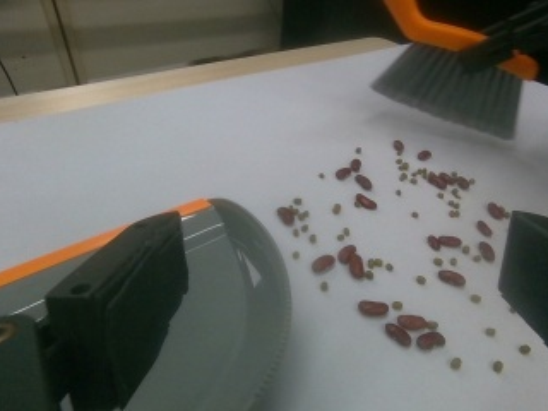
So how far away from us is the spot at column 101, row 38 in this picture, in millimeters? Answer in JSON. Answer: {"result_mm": 1327}
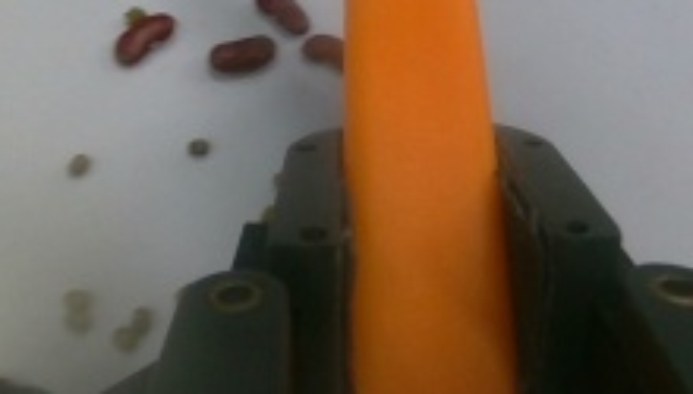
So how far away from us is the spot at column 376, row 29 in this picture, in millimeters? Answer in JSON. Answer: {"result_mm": 91}
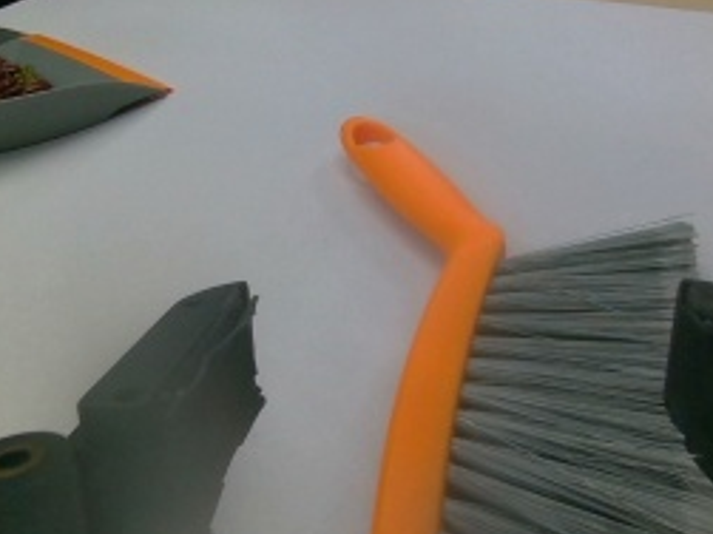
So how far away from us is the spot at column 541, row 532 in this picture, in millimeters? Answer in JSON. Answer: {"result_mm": 127}
